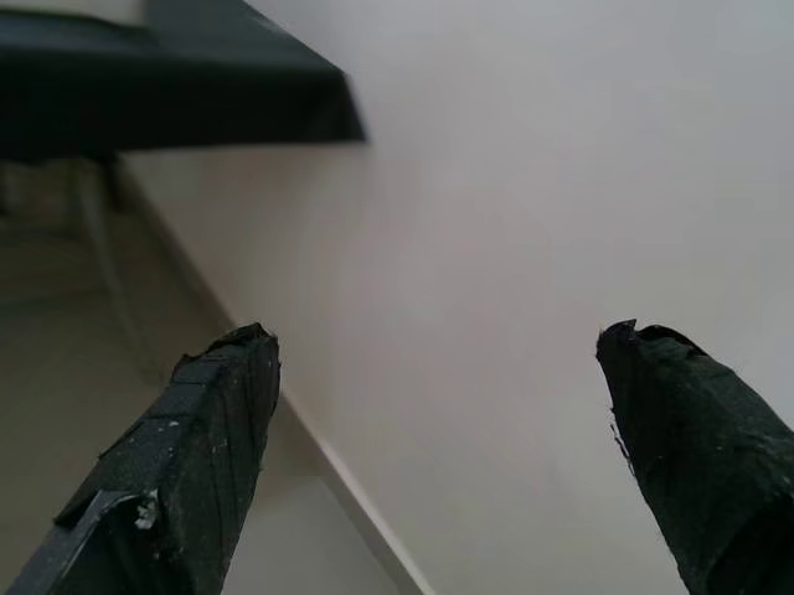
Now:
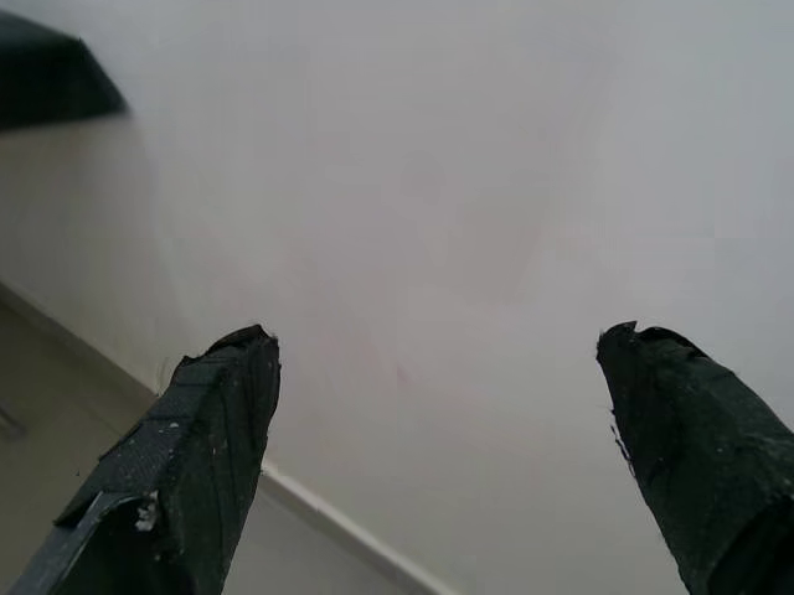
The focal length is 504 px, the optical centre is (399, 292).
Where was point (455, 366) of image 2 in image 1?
[608, 479]
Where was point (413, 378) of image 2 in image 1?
[556, 472]
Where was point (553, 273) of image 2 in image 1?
hidden
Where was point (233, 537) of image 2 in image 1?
on the gripper
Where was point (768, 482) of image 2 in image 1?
on the gripper
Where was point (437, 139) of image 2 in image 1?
[678, 281]
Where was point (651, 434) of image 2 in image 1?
on the gripper
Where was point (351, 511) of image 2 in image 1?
[428, 560]
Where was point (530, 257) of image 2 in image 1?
hidden
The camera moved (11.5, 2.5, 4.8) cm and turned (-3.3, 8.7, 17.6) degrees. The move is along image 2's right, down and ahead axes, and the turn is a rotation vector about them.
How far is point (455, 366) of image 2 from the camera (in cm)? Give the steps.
Match in image 1: (608, 479)
Lens distortion: small
Corrected for the turn = (608, 479) rotated by (3.3, -8.7, -17.6) degrees = (560, 383)
Disparity in x = 560 − 455 = 105 px
Pixels from centre = 560 − 399 = 161 px
Depth = (focal length × move right − pixels from centre × move ahead) ÷ disparity = (504 × 11.5 − 161 × 4.8) ÷ 105 = (5796 − 772.8) ÷ 105 = 5023.2 ÷ 105 = 47.8 cm
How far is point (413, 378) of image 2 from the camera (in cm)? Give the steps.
Match in image 1: (556, 472)
Lens distortion: small
Corrected for the turn = (556, 472) rotated by (3.3, -8.7, -17.6) degrees = (514, 393)
Disparity in x = 514 − 413 = 101 px
Pixels from centre = 514 − 399 = 115 px
Depth = (focal length × move right − pixels from centre × move ahead) ÷ disparity = (504 × 11.5 − 115 × 4.8) ÷ 101 = (5796 − 552) ÷ 101 = 5244 ÷ 101 = 51.9 cm
